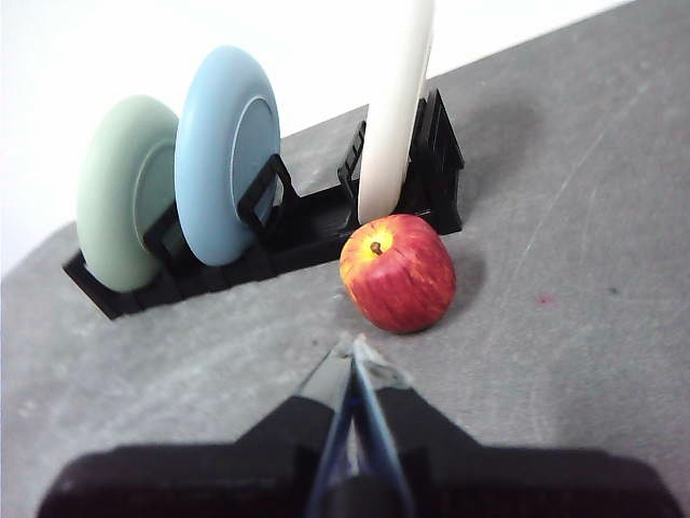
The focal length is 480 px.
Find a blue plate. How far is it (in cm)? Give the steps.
Pixel: (229, 130)
Opposite edges: (195, 254), (252, 58)
Size in pixels = √((252 − 195)² + (254 − 58)²) = 204 px
Actual size ≈ 17.8 cm
Depth = focal length × actual size ÷ size in pixels = 480 × 17.8 ÷ 204 = 41.9 cm
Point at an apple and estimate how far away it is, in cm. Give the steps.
Pixel: (396, 264)
Opposite edges: (373, 220), (423, 328)
Size in pixels = √((423 − 373)² + (328 − 220)²) = 119 px
Actual size ≈ 7.6 cm
Depth = focal length × actual size ÷ size in pixels = 480 × 7.6 ÷ 119 = 30.7 cm
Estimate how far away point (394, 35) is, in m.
0.299
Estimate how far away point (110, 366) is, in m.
0.463
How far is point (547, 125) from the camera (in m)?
0.463
